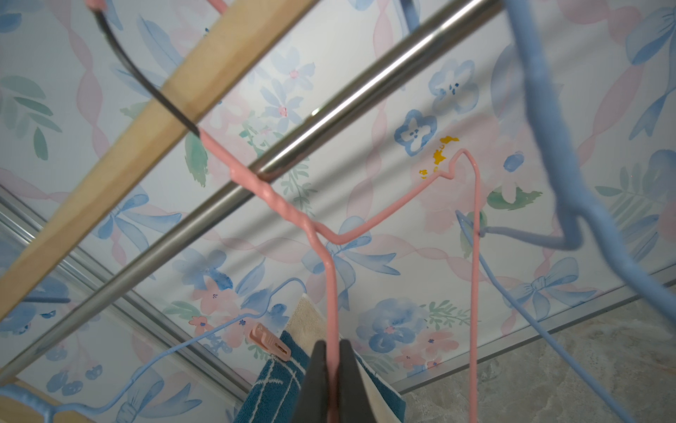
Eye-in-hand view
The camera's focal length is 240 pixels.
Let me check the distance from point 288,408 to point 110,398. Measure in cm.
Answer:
36.0 cm
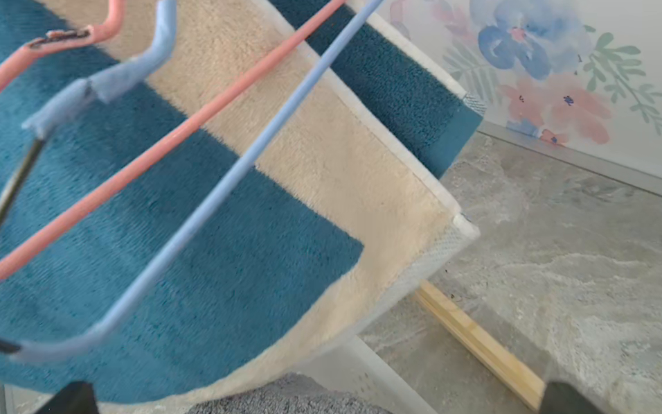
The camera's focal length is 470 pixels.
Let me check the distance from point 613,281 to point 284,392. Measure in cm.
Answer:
34.8 cm
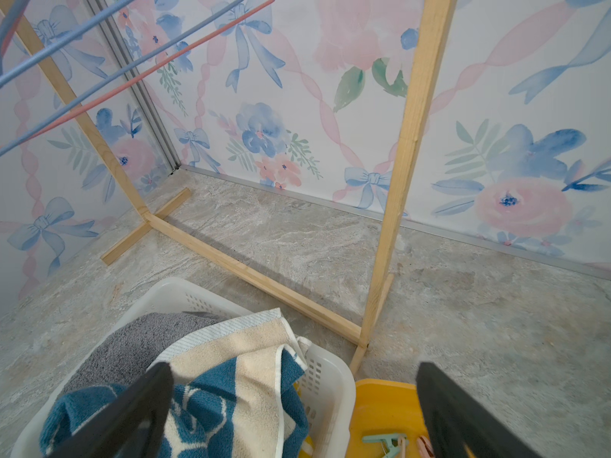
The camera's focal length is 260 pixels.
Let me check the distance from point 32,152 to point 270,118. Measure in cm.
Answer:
55.1 cm
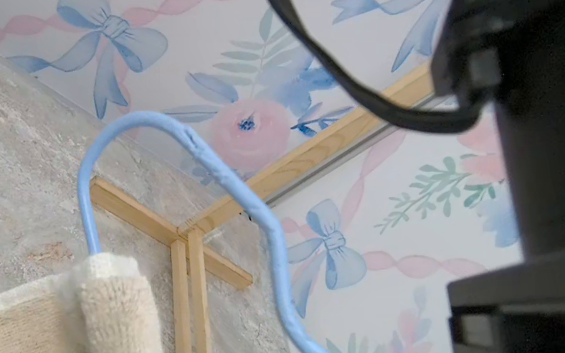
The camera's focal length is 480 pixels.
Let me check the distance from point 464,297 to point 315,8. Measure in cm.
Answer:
58.2 cm
